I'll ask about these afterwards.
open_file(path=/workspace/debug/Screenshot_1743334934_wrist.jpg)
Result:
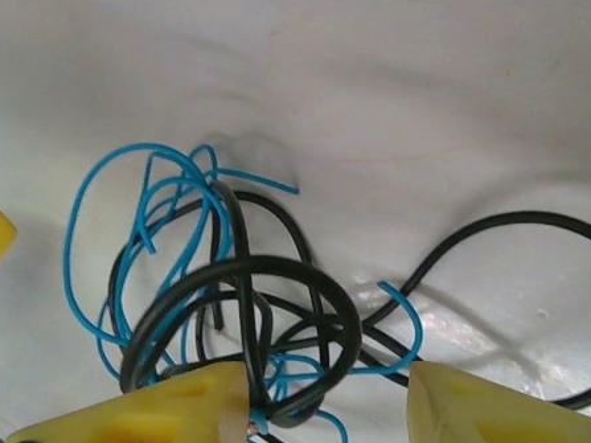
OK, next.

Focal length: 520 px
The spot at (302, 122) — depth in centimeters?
About 16.2 cm.
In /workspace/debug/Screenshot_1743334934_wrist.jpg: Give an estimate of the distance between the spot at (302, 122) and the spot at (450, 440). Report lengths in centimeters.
About 11.4 cm.
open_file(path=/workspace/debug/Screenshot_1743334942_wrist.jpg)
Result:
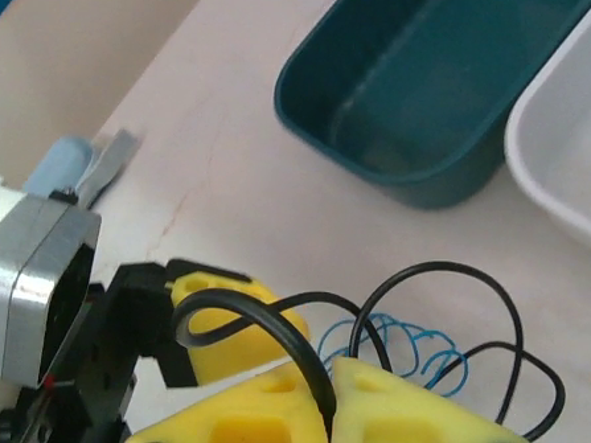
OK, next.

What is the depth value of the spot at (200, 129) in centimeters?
About 49.5 cm.
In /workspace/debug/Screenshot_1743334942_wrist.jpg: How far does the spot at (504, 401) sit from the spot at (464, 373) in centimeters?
About 2.5 cm.
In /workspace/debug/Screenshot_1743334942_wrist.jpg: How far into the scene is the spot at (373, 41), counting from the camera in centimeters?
About 39.5 cm.
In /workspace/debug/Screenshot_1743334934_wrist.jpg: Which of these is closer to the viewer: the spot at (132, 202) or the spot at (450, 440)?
The spot at (450, 440).
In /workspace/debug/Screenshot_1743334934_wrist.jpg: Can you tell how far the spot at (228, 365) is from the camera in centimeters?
About 9.0 cm.
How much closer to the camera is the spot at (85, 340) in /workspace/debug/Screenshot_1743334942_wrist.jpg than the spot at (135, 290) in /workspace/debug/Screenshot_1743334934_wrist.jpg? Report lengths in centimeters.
3.6 cm.
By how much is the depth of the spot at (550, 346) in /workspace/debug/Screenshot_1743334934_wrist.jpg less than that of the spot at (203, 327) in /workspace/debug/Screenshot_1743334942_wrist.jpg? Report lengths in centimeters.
8.5 cm.
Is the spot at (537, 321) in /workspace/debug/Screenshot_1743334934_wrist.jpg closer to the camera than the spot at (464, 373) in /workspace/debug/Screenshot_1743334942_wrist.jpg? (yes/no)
Yes.
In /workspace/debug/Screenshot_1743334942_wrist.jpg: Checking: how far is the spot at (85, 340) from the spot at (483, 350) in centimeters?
About 20.2 cm.
